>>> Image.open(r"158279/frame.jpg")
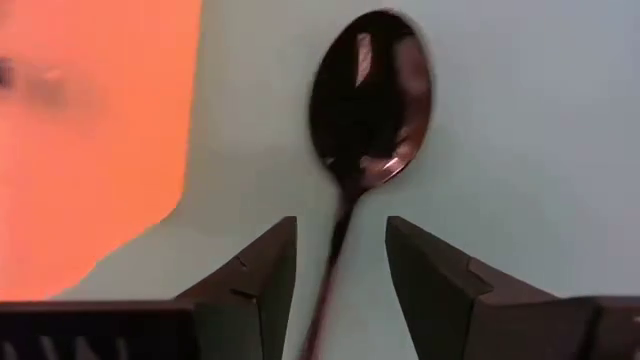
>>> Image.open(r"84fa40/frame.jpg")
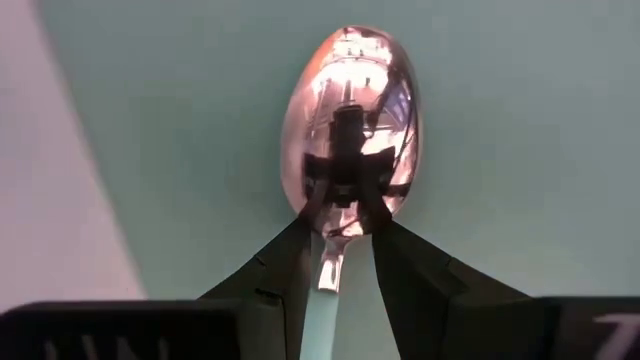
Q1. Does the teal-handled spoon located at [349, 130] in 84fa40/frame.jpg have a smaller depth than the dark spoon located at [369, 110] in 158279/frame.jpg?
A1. Yes.

